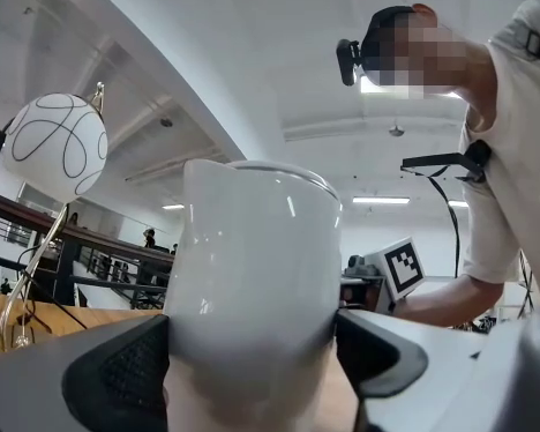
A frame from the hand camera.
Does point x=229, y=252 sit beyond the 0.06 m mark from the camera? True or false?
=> true
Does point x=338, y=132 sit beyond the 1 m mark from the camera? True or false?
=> true
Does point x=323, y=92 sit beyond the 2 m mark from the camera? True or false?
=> true
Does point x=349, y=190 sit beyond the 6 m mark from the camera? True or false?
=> false
